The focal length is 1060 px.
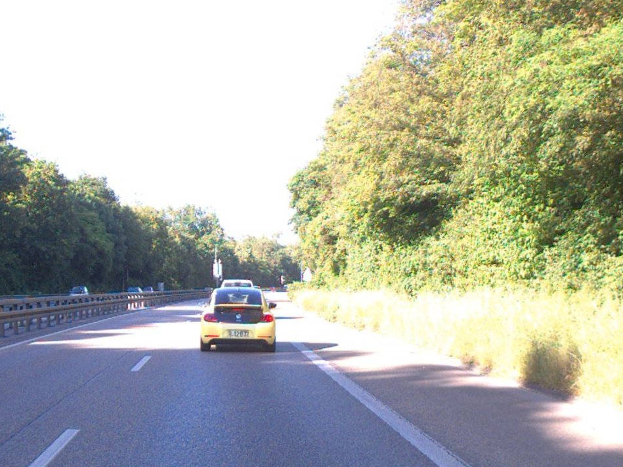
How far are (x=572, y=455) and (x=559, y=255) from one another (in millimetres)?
19492

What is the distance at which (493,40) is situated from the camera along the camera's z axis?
2918 centimetres

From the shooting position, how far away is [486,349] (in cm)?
2069

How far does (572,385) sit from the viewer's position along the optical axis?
1577cm

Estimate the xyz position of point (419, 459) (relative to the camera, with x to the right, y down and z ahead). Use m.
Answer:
(0.97, 1.95, 9.59)

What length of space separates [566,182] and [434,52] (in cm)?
958

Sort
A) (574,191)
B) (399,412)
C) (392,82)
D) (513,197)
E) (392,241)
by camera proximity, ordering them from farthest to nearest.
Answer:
(392,241), (392,82), (513,197), (574,191), (399,412)

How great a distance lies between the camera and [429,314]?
93.3ft

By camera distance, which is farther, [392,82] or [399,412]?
[392,82]

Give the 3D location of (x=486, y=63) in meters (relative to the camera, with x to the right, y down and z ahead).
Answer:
(4.64, -4.31, 28.79)

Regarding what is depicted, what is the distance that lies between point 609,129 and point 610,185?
2.46 meters

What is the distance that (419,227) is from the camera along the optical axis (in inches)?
1862

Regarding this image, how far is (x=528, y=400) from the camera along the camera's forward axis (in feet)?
48.7

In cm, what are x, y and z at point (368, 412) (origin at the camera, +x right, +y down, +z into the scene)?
(70, 209, 1295)

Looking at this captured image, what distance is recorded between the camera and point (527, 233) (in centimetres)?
3047

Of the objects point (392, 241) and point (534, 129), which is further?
point (392, 241)

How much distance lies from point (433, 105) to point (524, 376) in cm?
2128

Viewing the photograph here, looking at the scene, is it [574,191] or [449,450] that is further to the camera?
[574,191]

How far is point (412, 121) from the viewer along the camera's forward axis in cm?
3895

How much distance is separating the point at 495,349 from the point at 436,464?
11020 mm

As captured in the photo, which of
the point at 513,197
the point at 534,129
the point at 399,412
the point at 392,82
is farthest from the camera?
the point at 392,82

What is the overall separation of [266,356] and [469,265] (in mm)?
17093

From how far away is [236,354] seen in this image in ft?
75.5
